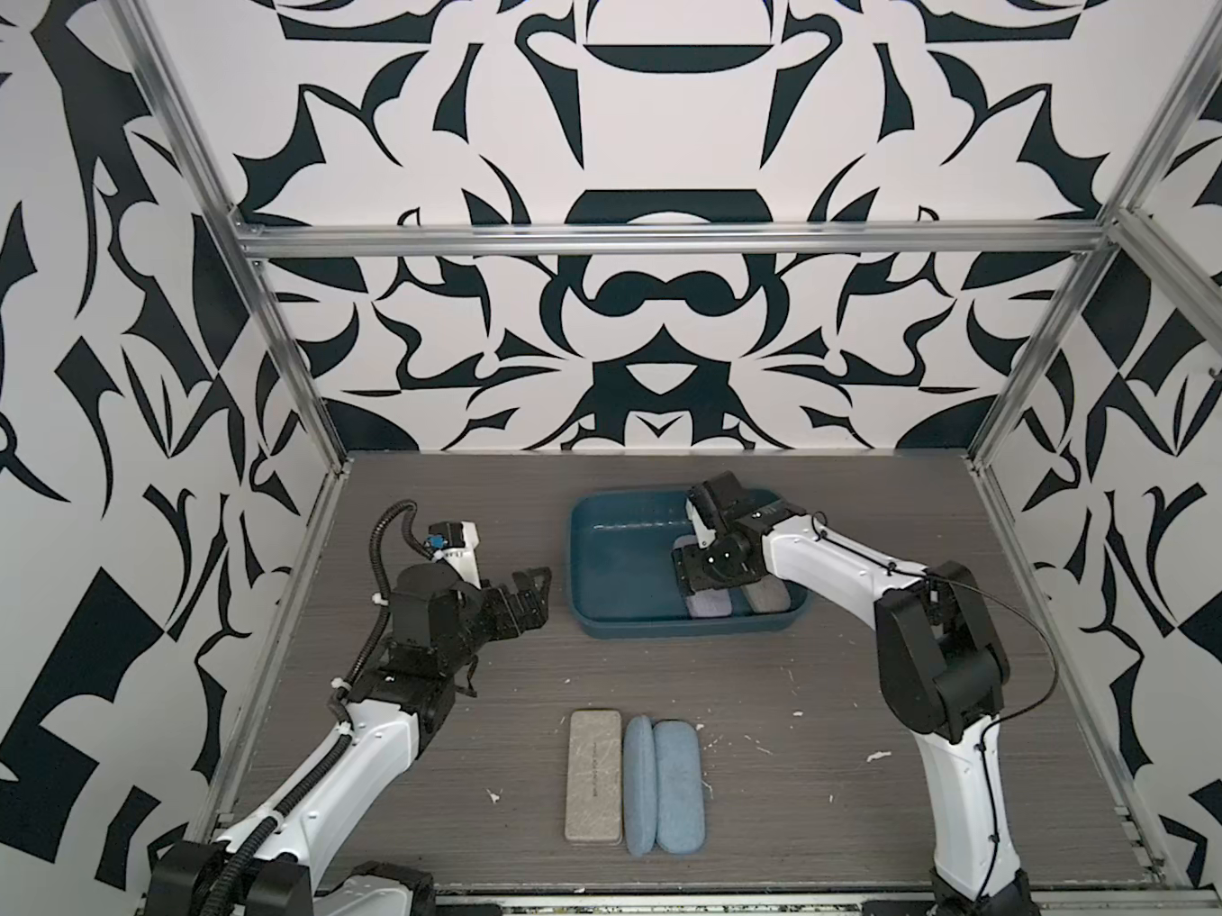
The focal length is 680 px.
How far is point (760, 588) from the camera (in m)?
1.008
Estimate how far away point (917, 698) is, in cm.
57.3
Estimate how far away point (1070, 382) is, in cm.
104.5
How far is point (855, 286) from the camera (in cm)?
102.8
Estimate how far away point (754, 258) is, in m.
1.002
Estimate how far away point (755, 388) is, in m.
1.173
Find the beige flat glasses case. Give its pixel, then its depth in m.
(593, 776), 0.839 m
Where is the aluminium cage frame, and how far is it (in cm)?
(791, 231), 97.3 cm
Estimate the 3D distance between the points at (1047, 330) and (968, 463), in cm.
27.9
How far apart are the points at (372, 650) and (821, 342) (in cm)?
83.6
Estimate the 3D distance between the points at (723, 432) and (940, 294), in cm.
40.8
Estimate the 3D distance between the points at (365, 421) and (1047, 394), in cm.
115.1
